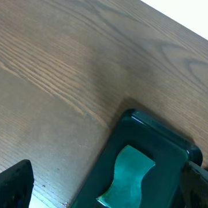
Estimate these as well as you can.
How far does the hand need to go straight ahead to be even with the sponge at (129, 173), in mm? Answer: The sponge at (129, 173) is 189 mm ahead.
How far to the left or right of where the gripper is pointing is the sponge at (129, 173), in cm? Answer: Around 4 cm to the right.
